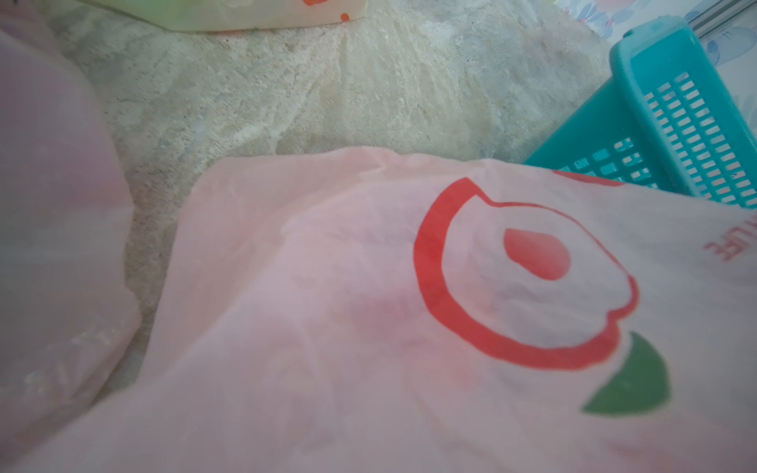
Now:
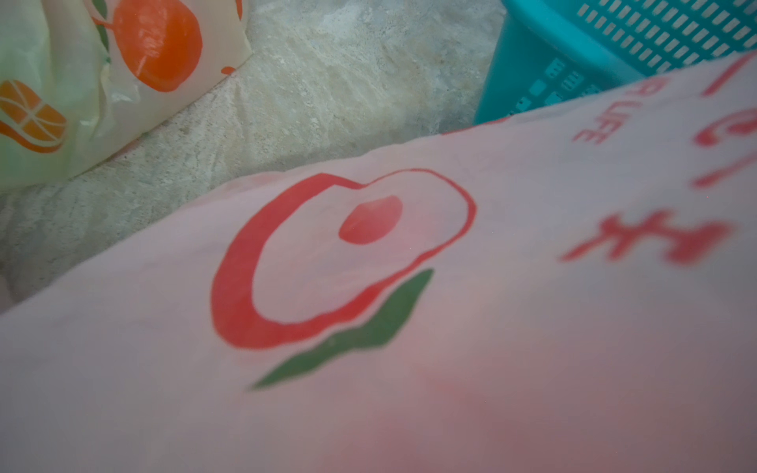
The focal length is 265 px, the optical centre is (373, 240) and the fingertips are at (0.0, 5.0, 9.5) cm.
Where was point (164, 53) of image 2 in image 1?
out of view
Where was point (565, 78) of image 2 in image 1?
[628, 155]
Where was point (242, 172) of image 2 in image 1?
[333, 113]
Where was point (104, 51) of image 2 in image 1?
out of view
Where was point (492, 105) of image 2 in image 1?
[551, 155]
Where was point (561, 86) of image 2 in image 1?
[621, 160]
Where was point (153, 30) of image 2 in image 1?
out of view
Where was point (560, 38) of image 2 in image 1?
[646, 122]
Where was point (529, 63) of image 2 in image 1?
[605, 132]
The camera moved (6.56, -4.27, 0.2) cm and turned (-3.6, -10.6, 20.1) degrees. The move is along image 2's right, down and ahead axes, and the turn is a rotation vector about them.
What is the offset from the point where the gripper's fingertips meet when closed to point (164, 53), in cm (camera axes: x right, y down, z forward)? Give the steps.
Same point in image 1: out of view, so can't triangulate
Estimated depth ≈ 14.7 cm
Right of the camera ≈ -11.6 cm
Down from the camera ≈ -9.8 cm
From the fingertips = (right, down, depth) − fingertips = (-11.6, -9.8, 14.7) − (0.0, 5.0, 9.5) = (-11.6, -14.8, 5.2) cm
If I closed now, would that point be between the fingertips? no
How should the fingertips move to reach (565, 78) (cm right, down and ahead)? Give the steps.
Same point in image 1: (628, 155)
Lens distortion: small
With the camera's turn undone = (628, 155) rotated by (3.6, 10.6, -20.1) degrees = (691, -1)
Disparity in x = 691 − 565 = 126 px
Pixels from centre = 691 − 373 = 318 px
Depth = (focal length × move right − pixels from centre × move ahead) ÷ disparity = (265 × 6.56 − 318 × 0.2) ÷ 126 = (1738.4 − 63.6) ÷ 126 = 1674.8 ÷ 126 = 13.3 cm
Right of the camera ≈ 9.7 cm
Down from the camera ≈ -7.7 cm
From the fingertips = (right, down, depth) − fingertips = (9.7, -7.7, 13.3) − (0.0, 5.0, 9.5) = (9.7, -12.7, 3.8) cm
If I closed now, would that point be between the fingertips? no
